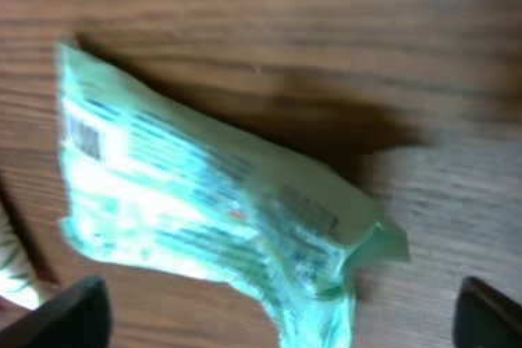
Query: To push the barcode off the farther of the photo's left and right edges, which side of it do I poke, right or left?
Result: left
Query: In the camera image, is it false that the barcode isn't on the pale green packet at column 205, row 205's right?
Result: no
